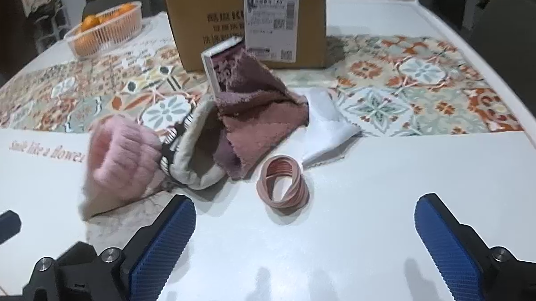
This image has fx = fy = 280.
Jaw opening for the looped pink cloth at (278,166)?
About 0.039 m
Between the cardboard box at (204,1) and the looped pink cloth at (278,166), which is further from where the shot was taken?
The cardboard box
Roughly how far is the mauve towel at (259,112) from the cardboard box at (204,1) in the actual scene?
About 0.186 m
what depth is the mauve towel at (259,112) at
About 0.284 m
